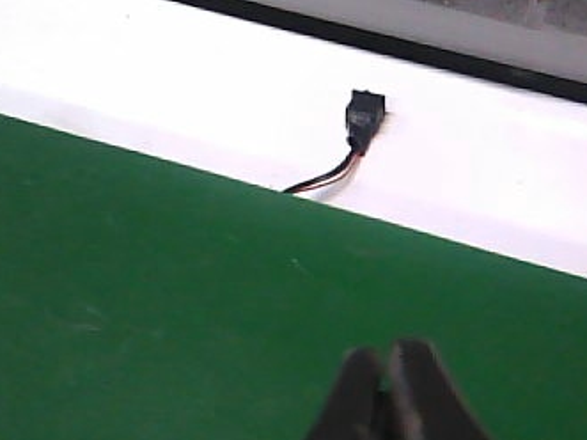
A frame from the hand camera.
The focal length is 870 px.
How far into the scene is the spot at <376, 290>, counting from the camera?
About 35.1 centimetres from the camera.
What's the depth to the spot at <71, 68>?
55.4 centimetres from the camera.
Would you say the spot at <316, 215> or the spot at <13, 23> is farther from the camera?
That would be the spot at <13, 23>.
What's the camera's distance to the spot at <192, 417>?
Maybe 32.4 centimetres.
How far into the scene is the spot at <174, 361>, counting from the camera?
Roughly 33.9 centimetres from the viewpoint.
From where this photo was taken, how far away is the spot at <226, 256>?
About 36.7 centimetres from the camera.
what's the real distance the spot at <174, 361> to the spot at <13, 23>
That's roughly 33.3 centimetres.
